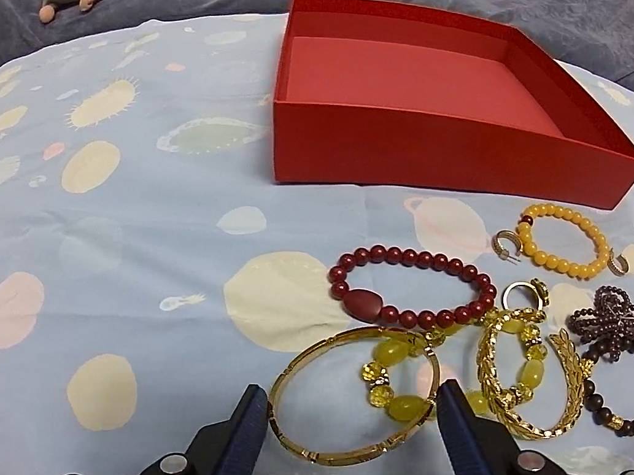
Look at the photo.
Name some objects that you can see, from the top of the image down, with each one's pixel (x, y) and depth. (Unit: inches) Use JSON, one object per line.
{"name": "gold bangle", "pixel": [521, 238], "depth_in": 7.5}
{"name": "gold ring", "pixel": [618, 265], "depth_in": 7.8}
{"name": "gold ring", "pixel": [537, 287], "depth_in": 6.7}
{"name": "red bead bracelet", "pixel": [364, 305], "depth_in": 6.1}
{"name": "gold bangle", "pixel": [502, 402], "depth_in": 5.1}

